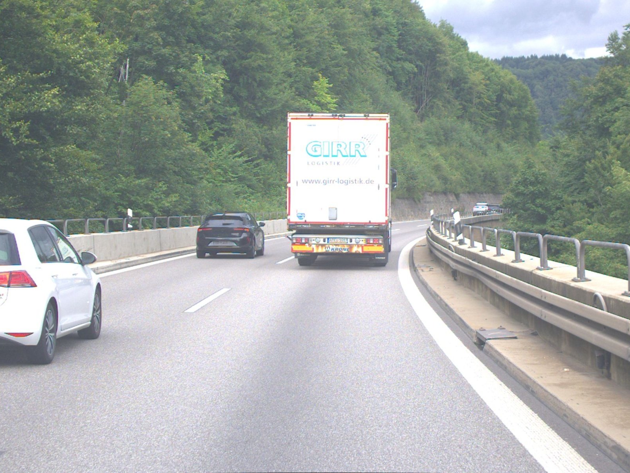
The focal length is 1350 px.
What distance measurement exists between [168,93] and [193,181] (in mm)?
4694

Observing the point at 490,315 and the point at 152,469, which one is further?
the point at 490,315

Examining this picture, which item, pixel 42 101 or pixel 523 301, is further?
pixel 42 101

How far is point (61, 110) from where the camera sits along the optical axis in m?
36.9

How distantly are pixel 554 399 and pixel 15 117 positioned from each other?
2666 cm

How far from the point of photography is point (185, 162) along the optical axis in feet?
190

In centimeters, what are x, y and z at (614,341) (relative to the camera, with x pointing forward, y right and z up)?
(1058, 235, -81)

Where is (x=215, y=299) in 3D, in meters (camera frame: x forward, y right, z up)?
(22.43, -1.65, -1.04)

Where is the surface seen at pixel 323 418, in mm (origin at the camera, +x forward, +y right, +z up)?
(9933, 62, -1330)

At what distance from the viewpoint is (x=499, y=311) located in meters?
18.8

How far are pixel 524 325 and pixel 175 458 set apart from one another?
887 cm

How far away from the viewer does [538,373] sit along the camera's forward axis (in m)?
11.8

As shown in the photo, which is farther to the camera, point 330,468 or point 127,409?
point 127,409

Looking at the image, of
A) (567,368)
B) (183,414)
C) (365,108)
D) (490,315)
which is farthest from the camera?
(365,108)

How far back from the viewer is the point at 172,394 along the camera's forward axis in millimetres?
11156

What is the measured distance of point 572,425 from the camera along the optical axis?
9.74 m

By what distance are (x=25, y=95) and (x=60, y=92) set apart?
3.12ft

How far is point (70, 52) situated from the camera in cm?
3784

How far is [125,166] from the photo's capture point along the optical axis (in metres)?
55.9

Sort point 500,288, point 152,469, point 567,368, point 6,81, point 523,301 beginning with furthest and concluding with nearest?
point 6,81
point 500,288
point 523,301
point 567,368
point 152,469

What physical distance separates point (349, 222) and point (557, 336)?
18.5 metres

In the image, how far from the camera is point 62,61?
123 ft

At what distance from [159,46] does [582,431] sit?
2092 inches
